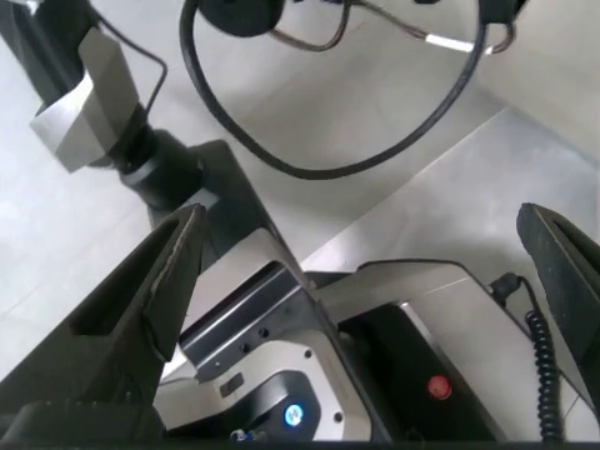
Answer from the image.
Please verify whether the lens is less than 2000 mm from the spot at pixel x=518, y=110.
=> yes
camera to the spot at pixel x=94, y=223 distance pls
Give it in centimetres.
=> The camera is 72.6 cm from the spot at pixel x=94, y=223.
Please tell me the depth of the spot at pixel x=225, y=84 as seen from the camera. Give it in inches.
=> Its depth is about 26.1 in.
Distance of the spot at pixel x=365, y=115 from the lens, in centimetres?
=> That's 78.3 cm.
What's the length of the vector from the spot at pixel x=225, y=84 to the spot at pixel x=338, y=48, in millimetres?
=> About 196 mm, straight-line.
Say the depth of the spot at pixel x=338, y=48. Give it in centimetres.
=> The camera is 68.2 cm from the spot at pixel x=338, y=48.
